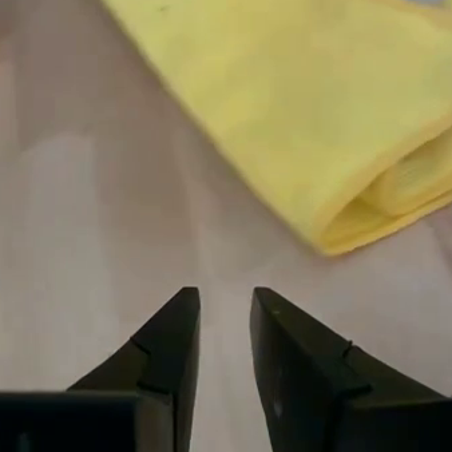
Question: Find how much the yellow towel located at (343,111) is above or below the end effector axis, per the wrist camera. Tell me briefly.
Answer: Estimate: 4.2 cm up.

Question: Estimate the left/right move needed to align the gripper with the yellow towel located at (343,111). Tell me briefly.
Answer: 5.3 cm right.

Question: How much more forward travel do the fingers need to be level with the yellow towel located at (343,111)? Tell me briefly.
Answer: Approx. 8.6 cm.

